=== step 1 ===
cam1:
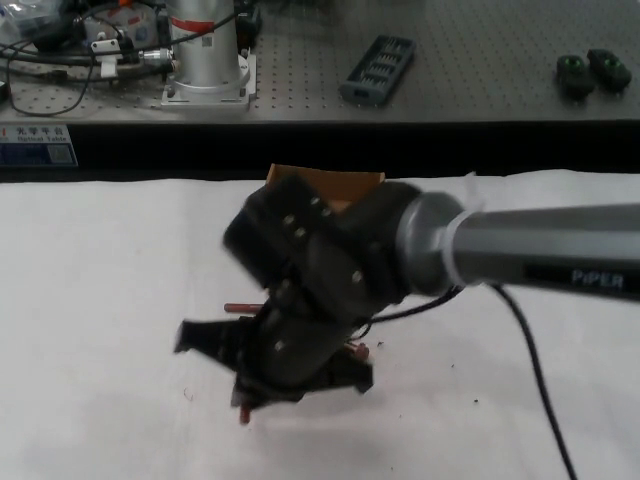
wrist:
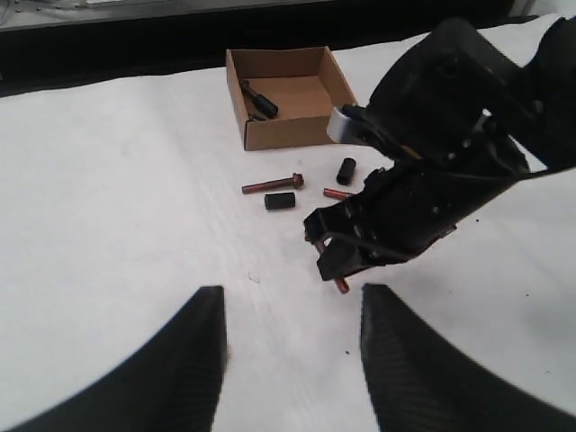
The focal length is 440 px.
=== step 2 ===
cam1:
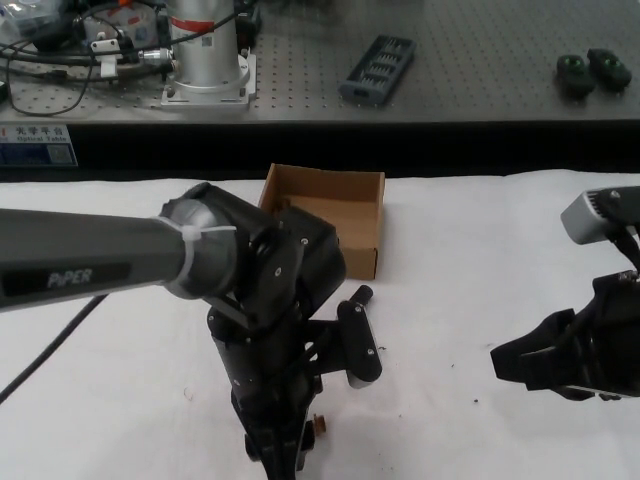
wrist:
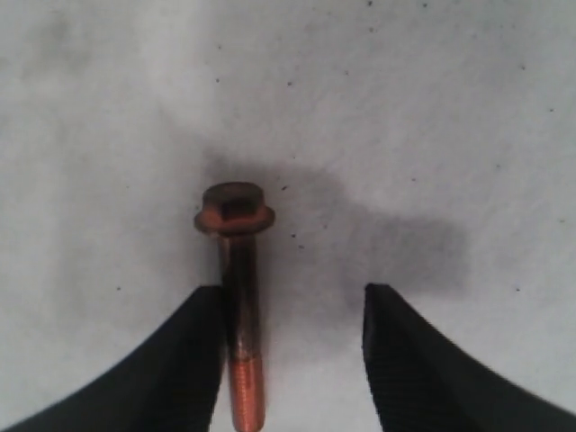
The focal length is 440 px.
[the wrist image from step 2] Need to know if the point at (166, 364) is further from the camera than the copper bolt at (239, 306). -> No
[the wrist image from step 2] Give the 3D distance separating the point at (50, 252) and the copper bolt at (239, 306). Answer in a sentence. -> The estimated distance from the copper bolt at (239, 306) to the point at (50, 252) is 2.2 inches.
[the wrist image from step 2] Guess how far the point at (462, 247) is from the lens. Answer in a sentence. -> The point at (462, 247) lies at roughly 5.2 inches from the camera.
